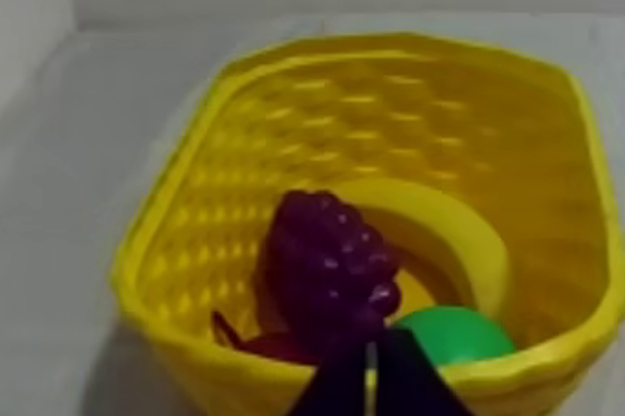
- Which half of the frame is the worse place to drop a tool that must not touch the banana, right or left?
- right
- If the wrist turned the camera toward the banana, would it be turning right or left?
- right
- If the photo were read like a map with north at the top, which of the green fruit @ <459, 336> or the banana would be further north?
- the banana
